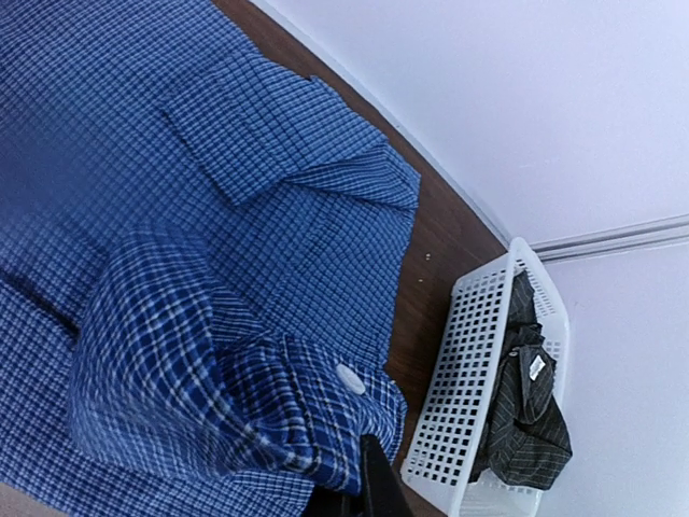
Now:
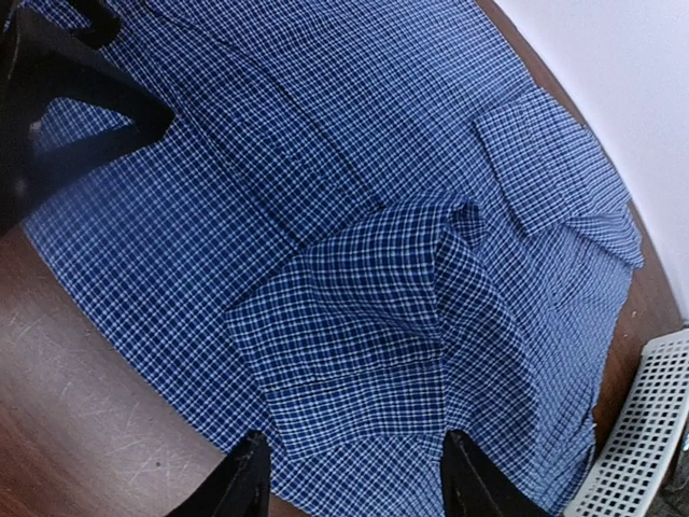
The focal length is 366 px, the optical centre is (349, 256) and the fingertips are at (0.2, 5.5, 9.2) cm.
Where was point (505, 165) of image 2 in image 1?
[202, 139]
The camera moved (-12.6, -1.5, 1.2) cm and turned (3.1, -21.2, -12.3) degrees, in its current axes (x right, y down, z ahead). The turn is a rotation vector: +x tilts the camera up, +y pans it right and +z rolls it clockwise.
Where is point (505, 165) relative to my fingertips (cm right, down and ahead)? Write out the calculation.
In image 1: (202, 139)
Lens distortion: too large to triangulate
Estimated depth: about 28.6 cm
Right of the camera: about 13.3 cm
Down from the camera: about -7.8 cm
Offset = (right, down, depth) - fingertips = (13.3, -7.8, 28.6) - (0.2, 5.5, 9.2) = (13.1, -13.3, 19.4) cm
Between the fingers? no
